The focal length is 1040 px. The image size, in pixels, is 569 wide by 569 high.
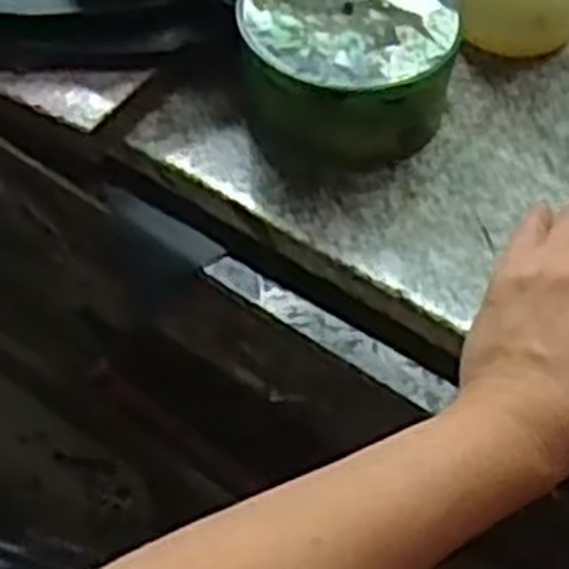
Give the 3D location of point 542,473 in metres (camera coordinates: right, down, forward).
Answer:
(0.099, 0.072, 0.385)

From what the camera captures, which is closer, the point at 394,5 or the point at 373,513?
the point at 373,513

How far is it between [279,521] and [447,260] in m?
0.18

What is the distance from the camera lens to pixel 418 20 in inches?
19.45

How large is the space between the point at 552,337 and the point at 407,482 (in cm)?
9.6

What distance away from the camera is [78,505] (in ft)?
3.93

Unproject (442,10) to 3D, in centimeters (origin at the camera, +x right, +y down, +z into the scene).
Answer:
(7.5, -12.8, 49.6)

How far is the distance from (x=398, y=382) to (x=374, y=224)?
0.253ft

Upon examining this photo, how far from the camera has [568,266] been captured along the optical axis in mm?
419

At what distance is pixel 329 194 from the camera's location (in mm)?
499

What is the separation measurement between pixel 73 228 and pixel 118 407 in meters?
0.45

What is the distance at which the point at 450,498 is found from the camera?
359 millimetres

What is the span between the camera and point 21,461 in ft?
4.14

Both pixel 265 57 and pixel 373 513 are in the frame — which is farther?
pixel 265 57

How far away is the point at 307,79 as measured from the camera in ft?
1.53

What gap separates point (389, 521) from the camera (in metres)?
0.34

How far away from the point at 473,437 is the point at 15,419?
102.1 centimetres

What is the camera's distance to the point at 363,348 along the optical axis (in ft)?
1.53

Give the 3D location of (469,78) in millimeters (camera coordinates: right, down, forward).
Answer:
(98, -108, 550)

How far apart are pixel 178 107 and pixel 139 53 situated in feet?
0.10
